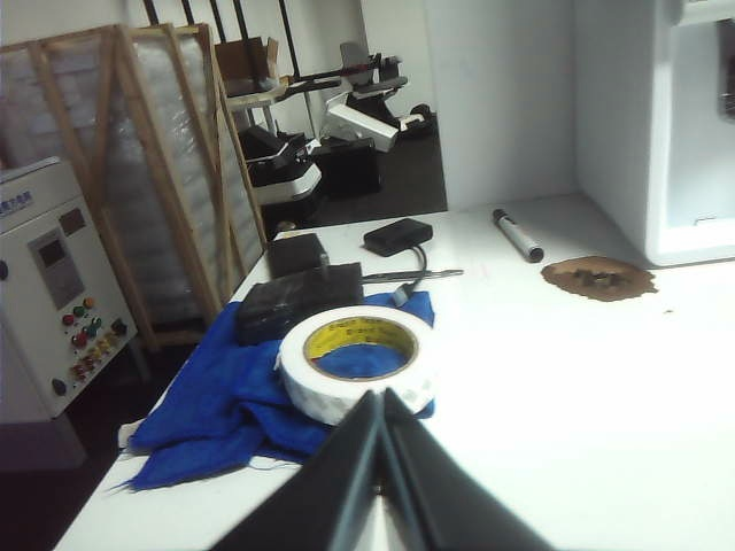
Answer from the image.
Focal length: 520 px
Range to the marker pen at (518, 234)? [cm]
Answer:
57 cm
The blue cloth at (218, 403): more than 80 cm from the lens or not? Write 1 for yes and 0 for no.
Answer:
0
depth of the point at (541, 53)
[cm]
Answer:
62 cm
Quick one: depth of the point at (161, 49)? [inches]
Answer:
74 in
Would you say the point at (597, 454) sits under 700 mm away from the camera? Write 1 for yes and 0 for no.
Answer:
1
